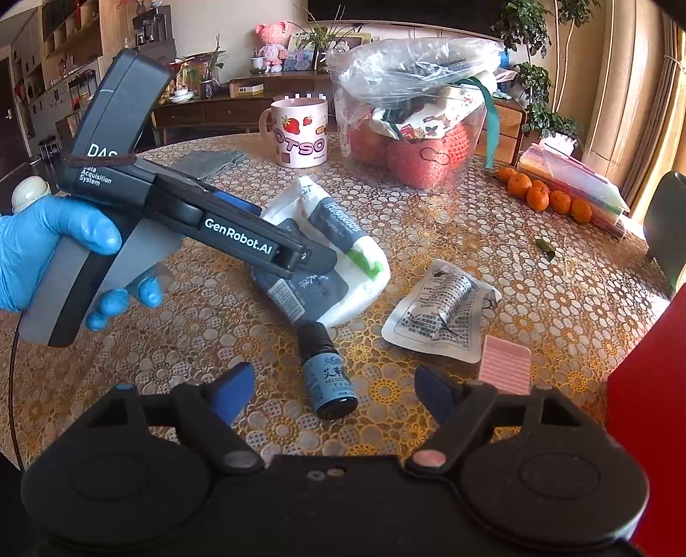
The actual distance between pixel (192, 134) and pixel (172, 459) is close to 2.533 m.
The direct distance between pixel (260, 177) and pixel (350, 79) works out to 0.180 m.
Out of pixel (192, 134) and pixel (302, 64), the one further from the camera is pixel (192, 134).
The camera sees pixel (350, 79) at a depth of 0.330 m.
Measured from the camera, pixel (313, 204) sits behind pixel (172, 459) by 0.182 m.
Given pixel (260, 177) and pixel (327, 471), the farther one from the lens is pixel (260, 177).
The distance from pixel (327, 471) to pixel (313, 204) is 0.205 m.
